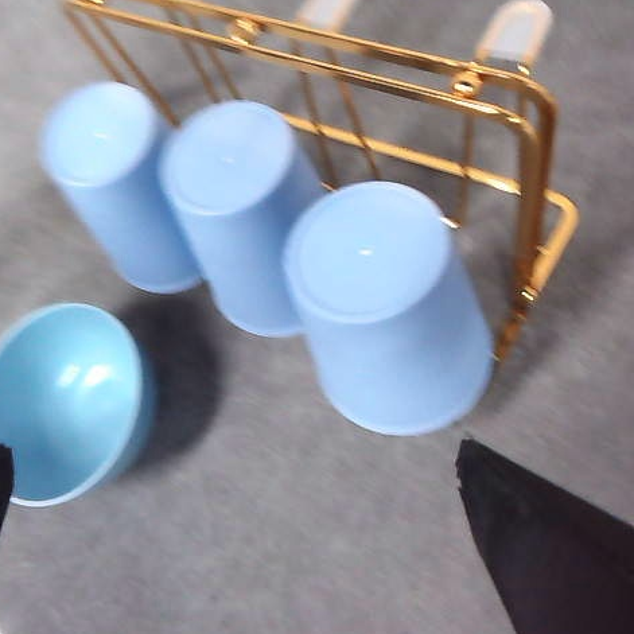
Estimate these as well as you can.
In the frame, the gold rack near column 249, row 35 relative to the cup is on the left.
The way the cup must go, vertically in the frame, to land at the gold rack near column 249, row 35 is up.
